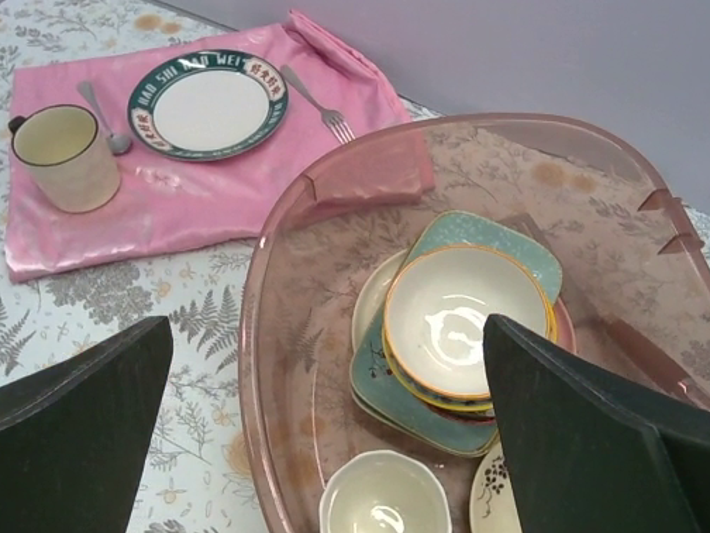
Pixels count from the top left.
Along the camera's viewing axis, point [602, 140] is 465 mm out.
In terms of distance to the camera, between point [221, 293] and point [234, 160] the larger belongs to point [234, 160].
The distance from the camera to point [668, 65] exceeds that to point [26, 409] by 467 mm.
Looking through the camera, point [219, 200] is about 612 mm away.
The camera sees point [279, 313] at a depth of 551 mm.
